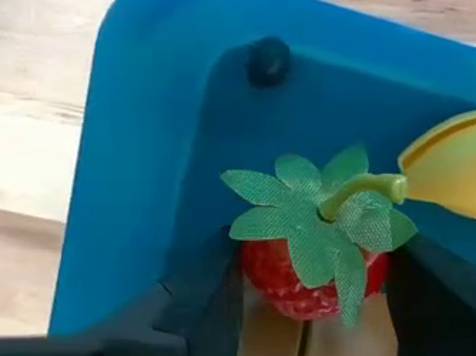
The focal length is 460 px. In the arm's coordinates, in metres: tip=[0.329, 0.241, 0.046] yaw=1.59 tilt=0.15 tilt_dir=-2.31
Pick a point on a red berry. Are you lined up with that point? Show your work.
Red berry: at (305, 304)
Where the gripper would land: (320, 240)
Gap right in the image ≈ -0.002 m
Gap up in the image ≈ -0.006 m
Image right, in the arm's axes = (cos(yaw), sin(yaw)) = (cos(1.59), sin(1.59)) = (-0.019, 1.000)
Image up, in the arm's axes = (-sin(yaw), cos(yaw)) = (-1.000, -0.019)
Move = gap right × image right + gap up × image up = -0.002 × (-0.019, 1.000) + (-0.006) × (-1.000, -0.019) = (0.006, -0.002) m
Target = tip + move = (0.329, 0.241) + (0.006, -0.002) = (0.335, 0.239) m
Length of the move = √(0.006² + (-0.002)²) = 0.006 m
Lined up (within 0.02 m)? 0.006 < 0.02, so yes
